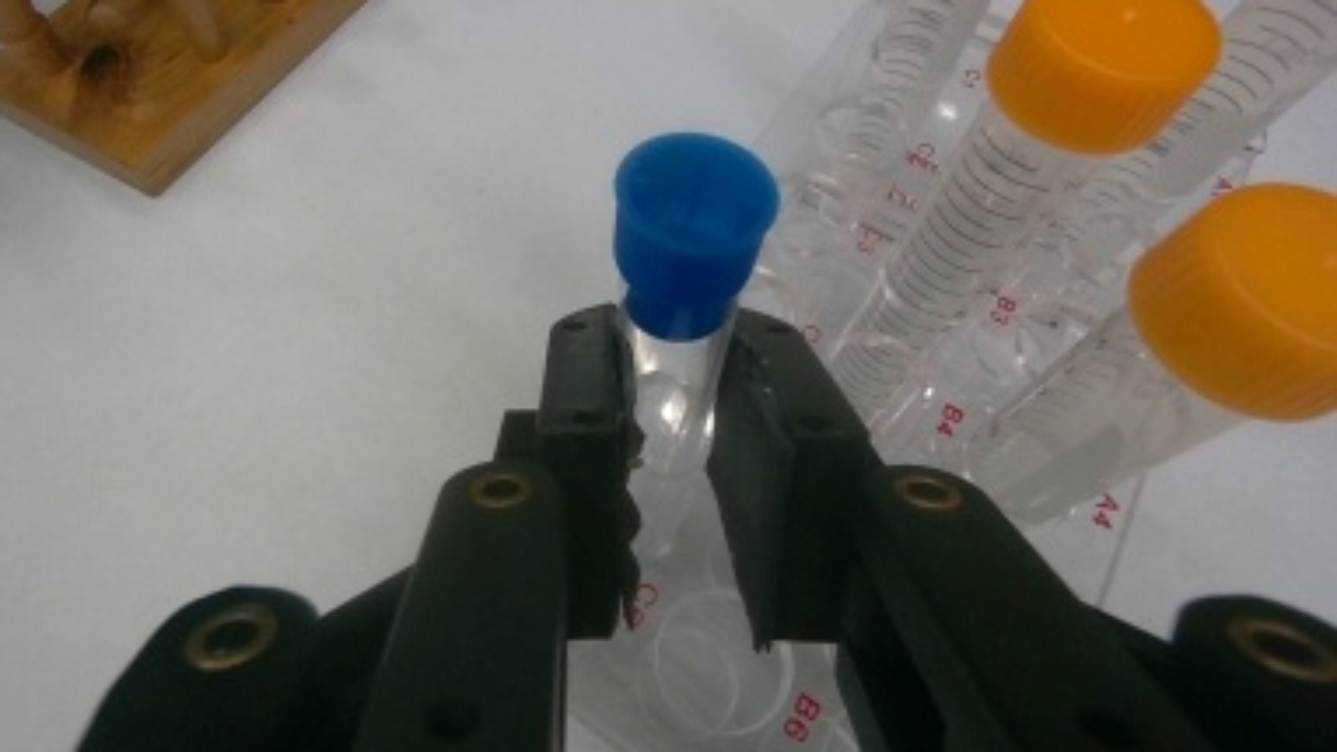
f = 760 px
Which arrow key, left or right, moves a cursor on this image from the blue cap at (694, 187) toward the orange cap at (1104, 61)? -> right
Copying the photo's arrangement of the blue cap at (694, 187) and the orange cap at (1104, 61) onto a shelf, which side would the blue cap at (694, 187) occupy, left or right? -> left
